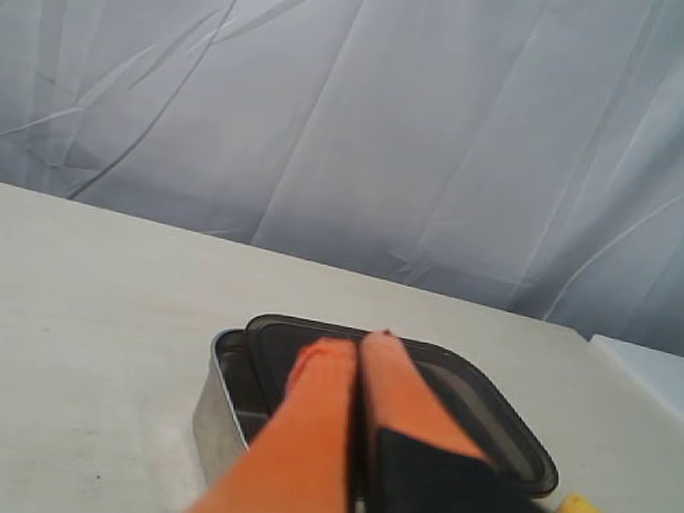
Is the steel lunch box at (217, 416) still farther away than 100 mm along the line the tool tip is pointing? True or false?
true
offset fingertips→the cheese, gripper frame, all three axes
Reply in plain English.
My fingers reach the cheese once I move 167 mm to the right, 307 mm down and 282 mm forward.
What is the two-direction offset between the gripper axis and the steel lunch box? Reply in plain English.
The lateral and vertical move bringing the gripper in line with the steel lunch box is 82 mm to the left and 190 mm down.
